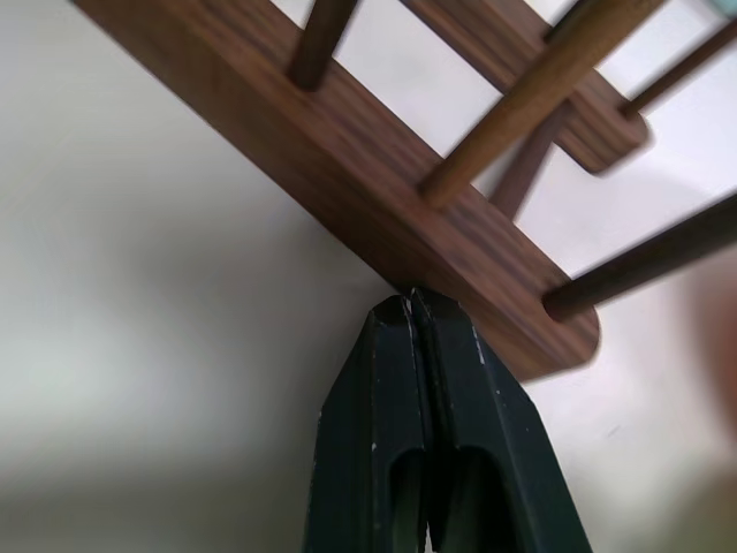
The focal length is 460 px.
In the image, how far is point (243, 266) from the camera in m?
0.09

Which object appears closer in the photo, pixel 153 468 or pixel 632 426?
pixel 153 468

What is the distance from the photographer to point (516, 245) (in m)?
0.10

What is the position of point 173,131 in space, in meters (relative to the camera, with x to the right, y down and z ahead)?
(-0.041, -0.031, 0.099)

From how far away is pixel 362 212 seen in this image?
0.314 feet

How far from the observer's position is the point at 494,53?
0.16 meters

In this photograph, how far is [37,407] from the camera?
71 millimetres

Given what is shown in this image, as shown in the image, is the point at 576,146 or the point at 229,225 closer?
the point at 229,225

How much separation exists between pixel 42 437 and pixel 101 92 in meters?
0.07

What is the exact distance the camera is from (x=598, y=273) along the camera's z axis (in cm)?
8.5

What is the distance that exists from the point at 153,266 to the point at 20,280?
21 mm

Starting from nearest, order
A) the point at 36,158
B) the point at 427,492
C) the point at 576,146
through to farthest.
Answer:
the point at 427,492 → the point at 36,158 → the point at 576,146

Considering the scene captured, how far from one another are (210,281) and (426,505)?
0.188ft

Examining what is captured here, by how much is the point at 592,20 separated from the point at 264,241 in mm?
70

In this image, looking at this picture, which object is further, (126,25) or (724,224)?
(126,25)

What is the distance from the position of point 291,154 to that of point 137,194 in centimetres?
3.2

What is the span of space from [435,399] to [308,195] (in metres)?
0.06

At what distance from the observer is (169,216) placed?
0.09 m

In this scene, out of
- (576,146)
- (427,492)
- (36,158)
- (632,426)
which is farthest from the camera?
(576,146)

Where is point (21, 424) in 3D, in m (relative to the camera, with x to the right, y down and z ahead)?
(-0.053, 0.023, 0.070)

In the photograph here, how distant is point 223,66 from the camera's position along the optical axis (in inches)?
3.55

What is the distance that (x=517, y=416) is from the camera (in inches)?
2.45

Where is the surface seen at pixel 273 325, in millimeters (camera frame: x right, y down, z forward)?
(-18, 10, 92)
